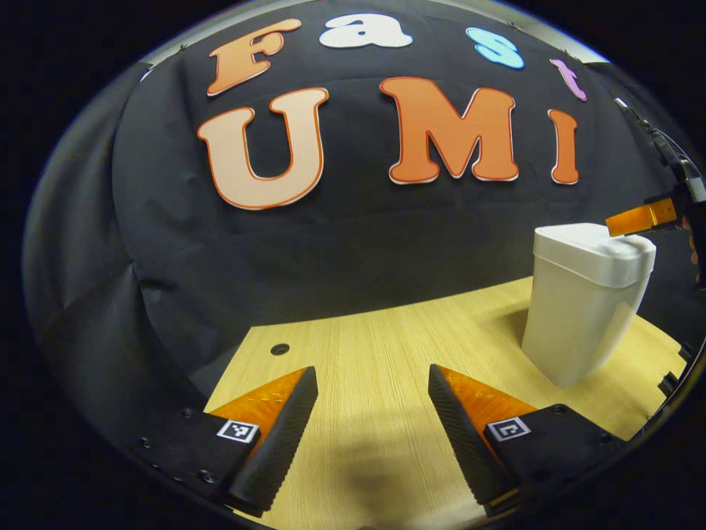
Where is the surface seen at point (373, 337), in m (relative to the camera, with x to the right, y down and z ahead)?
(0.049, 0.205, 0.561)

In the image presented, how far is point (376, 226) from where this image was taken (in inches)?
20.76

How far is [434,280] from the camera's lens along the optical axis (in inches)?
24.41

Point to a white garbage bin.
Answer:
(582, 305)

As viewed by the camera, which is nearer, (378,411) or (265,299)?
(378,411)

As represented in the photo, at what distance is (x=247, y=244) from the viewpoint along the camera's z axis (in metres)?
0.505

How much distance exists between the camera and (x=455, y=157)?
1.521ft

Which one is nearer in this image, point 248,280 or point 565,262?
point 565,262

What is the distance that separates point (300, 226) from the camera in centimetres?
50.4

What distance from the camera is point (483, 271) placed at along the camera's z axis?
0.608 metres

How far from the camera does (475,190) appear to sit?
510 mm

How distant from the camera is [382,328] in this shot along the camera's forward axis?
587mm

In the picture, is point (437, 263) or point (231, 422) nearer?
point (231, 422)

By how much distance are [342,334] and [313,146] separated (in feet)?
1.675

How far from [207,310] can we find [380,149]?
1.994 ft

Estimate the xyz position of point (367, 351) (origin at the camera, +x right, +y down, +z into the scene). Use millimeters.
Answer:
(31, 230, 518)

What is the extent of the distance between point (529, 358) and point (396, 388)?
1.020 feet

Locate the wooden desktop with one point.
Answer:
[373,353]

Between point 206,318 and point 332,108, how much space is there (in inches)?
25.36
